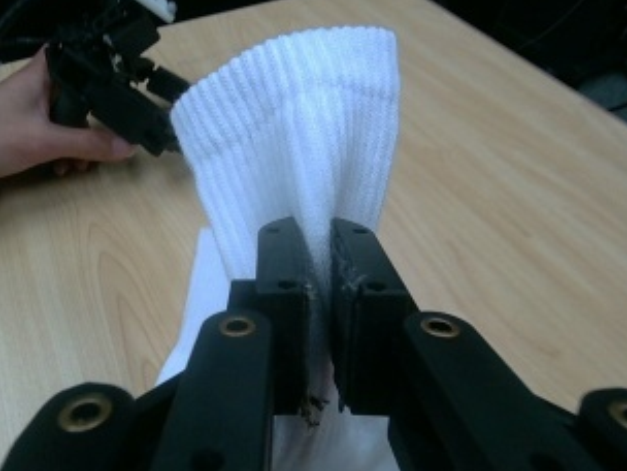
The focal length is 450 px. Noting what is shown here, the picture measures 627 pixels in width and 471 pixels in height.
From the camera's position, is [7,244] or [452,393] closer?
[452,393]

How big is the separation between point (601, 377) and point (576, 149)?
218mm

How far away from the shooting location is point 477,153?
15.96 inches

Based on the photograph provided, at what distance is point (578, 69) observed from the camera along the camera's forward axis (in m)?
1.422

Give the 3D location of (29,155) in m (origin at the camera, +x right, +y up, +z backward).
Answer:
(-0.199, 0.056, -0.295)

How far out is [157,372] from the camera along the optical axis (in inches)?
9.94

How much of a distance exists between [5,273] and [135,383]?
0.124m

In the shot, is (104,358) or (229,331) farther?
(104,358)

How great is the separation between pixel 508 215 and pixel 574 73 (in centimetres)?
132.1

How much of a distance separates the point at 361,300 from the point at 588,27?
1589 millimetres

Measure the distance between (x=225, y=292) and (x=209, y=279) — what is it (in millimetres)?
16

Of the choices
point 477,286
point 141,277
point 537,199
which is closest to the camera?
point 141,277

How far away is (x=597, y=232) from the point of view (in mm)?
360

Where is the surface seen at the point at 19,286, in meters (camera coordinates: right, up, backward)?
(-0.193, -0.033, -0.275)

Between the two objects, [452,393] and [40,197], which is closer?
[452,393]

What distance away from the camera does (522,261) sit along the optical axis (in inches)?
13.20

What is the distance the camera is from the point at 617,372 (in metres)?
0.289

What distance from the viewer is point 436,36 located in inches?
20.85

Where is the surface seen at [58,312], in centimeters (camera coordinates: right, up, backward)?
(-16.1, -4.9, -26.7)

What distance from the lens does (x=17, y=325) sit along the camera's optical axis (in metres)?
0.259

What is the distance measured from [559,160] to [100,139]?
38.0cm

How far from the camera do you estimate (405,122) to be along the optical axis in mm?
422

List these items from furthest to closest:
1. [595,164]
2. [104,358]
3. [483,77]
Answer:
[483,77], [595,164], [104,358]
